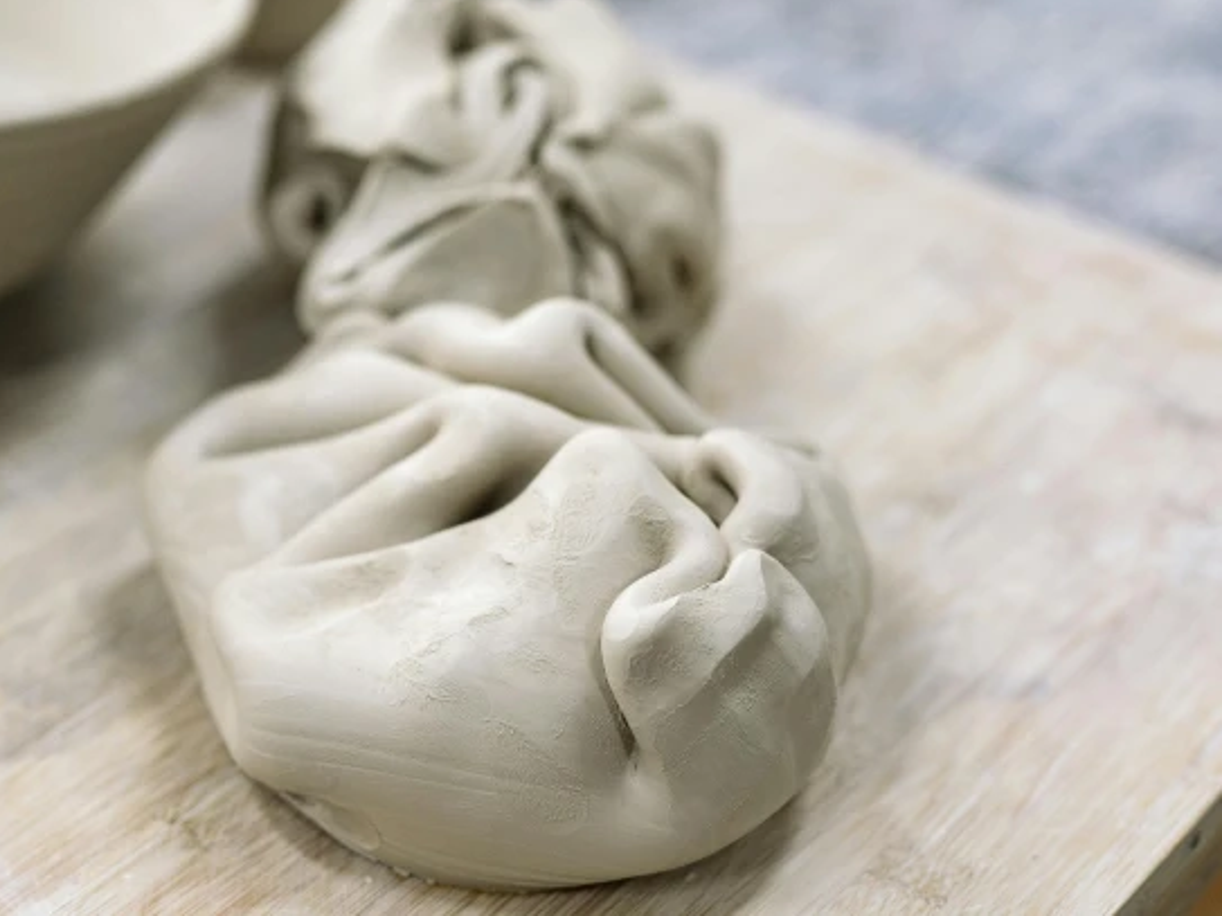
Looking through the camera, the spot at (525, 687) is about 491 mm away.
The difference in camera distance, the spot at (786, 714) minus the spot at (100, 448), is -96 mm.
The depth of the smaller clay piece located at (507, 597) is 497 mm.
